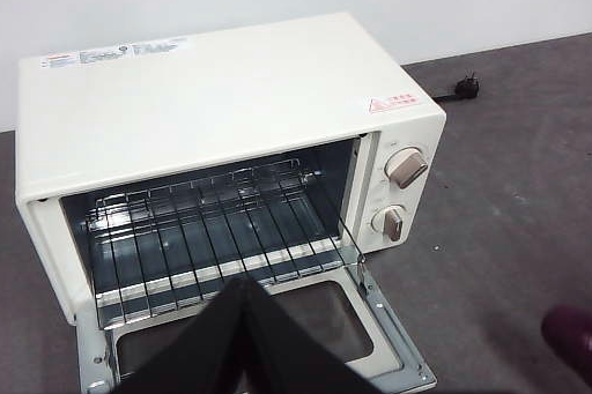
[request] How far am I from the oven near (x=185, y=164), measured at the fingertips? Reply in plain English.
[reply] The gap is 28.9 cm.
[request] Is the red-edged warning sticker sitting left or right of the fingertips? Reply in plain English.
[reply] That's right.
[request] Tell me the along-axis distance from the gripper's tips to the red-edged warning sticker. Reply in plain English.
[reply] I'd say 35.4 cm.
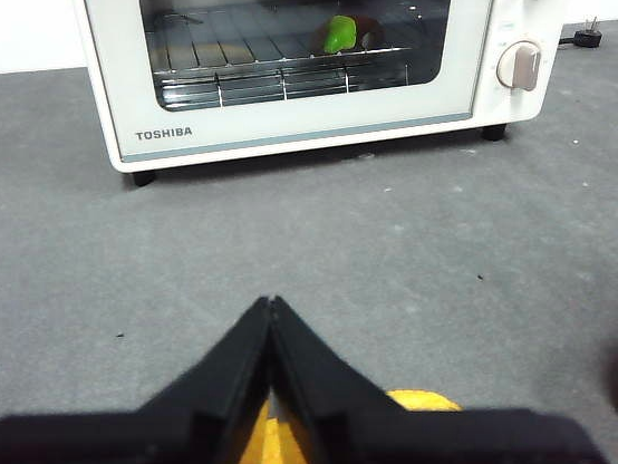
[request] How far am I from the oven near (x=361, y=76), measured at the fingertips? Reply in plain English.
[reply] The gap is 31.0 cm.
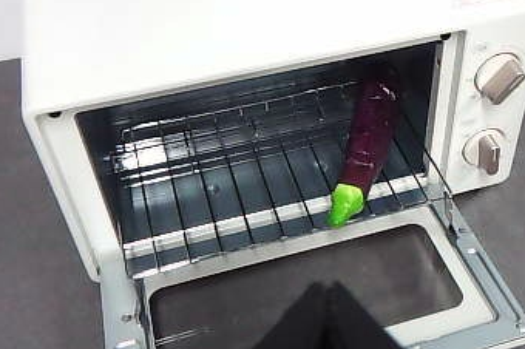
[request] How far am I from the oven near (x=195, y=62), measured at the fingertips? Reply in plain English.
[reply] The gap is 35.1 cm.
